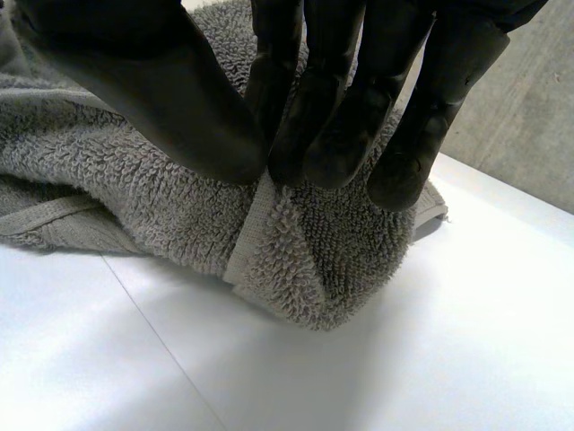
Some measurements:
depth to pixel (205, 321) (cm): 20.8
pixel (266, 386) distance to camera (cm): 18.5
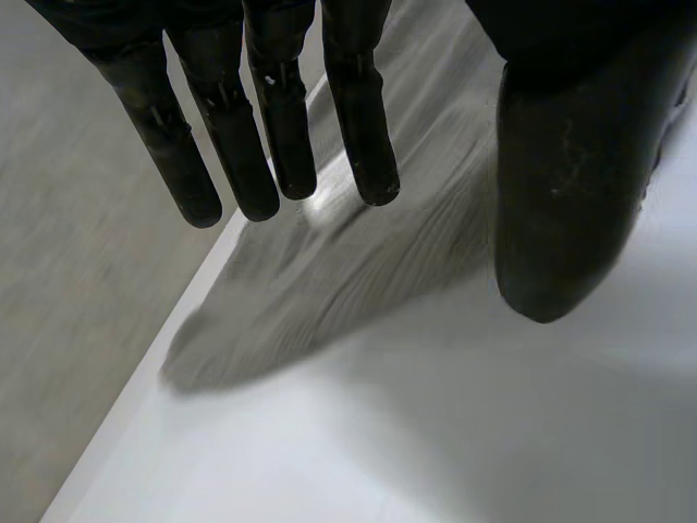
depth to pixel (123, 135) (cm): 59.5
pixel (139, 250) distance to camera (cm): 60.0
